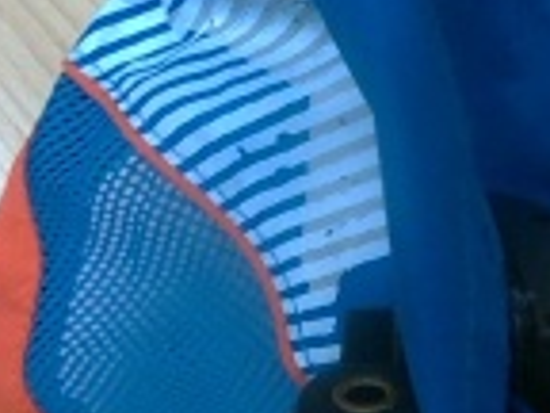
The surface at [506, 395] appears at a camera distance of 3.0 inches.
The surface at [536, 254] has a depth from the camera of 3.6 inches.
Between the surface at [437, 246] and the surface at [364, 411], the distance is 0.7 inches.
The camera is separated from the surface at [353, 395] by 3.0 inches.
